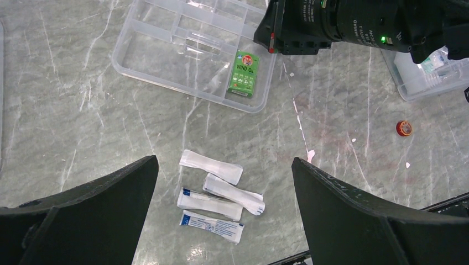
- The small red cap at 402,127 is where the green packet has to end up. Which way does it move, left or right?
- Right
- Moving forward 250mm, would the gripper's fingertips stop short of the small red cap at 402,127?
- No
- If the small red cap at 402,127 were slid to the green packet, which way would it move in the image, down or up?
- Up
